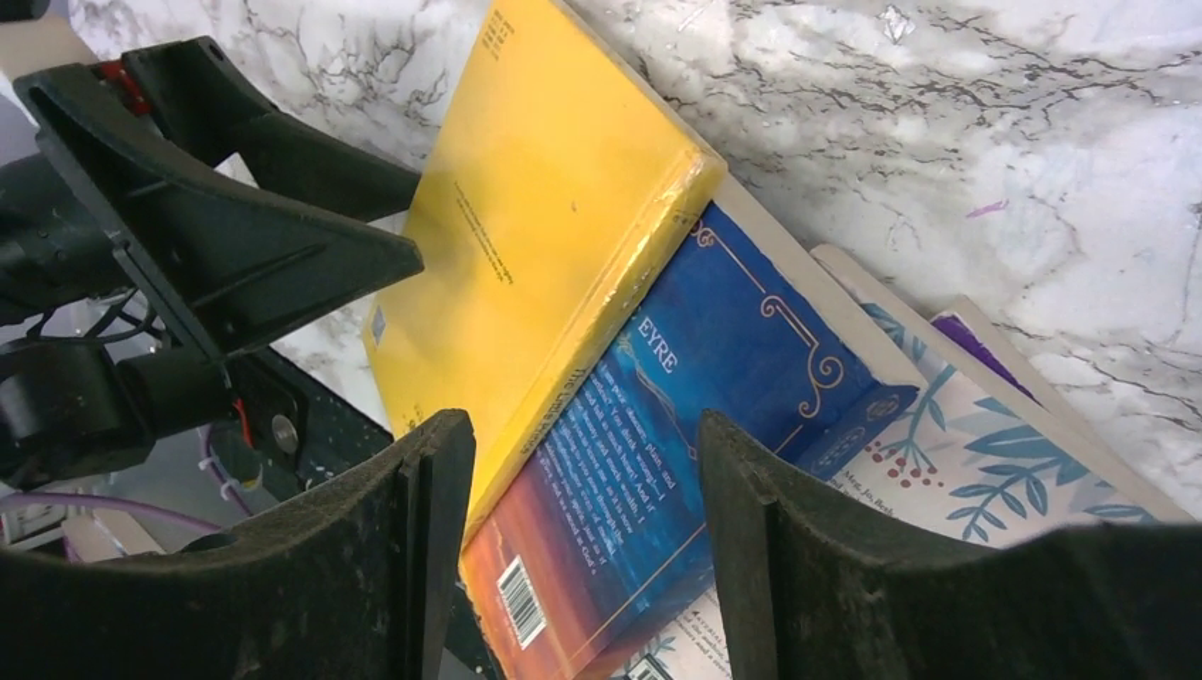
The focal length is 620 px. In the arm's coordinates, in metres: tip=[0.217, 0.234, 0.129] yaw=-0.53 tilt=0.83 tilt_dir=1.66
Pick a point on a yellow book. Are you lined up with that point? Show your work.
Yellow book: pixel (569, 184)
Where the gripper would land, going straight down: (679, 371)
Error right in the picture ≈ -0.048 m
Error up in the picture ≈ 0.058 m
Picture right, in the arm's axes = (cos(yaw), sin(yaw)) = (cos(-0.53), sin(-0.53)) = (0.863, -0.506)
Picture up, in the arm's axes = (-sin(yaw), cos(yaw)) = (0.506, 0.863)
Move = error right × picture right + error up × picture up = -0.048 × (0.863, -0.506) + 0.058 × (0.506, 0.863) = (-0.012, 0.074) m
Goal = tip + move = (0.217, 0.234) + (-0.012, 0.074) = (0.205, 0.308) m
Length of the move = √((-0.012)² + 0.074²) = 0.075 m
Lined up (within 0.02 m)? 0.075 ≥ 0.02, so no
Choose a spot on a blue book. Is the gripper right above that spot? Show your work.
Blue book: pixel (749, 340)
Where the gripper would land, going straight down: (679, 371)
Error right in the picture ≈ 0.023 m
Error up in the picture ≈ 0.014 m
Picture right, in the arm's axes = (cos(yaw), sin(yaw)) = (cos(-0.53), sin(-0.53)) = (0.863, -0.506)
Picture up, in the arm's axes = (-sin(yaw), cos(yaw)) = (0.506, 0.863)
Move = error right × picture right + error up × picture up = 0.023 × (0.863, -0.506) + 0.014 × (0.506, 0.863) = (0.027, 0.000) m
Goal = tip + move = (0.217, 0.234) + (0.027, 0.000) = (0.244, 0.234) m
Length of the move = √(0.027² + 0.000²) = 0.027 m
Lined up (within 0.02 m)? 0.027 ≥ 0.02, so no
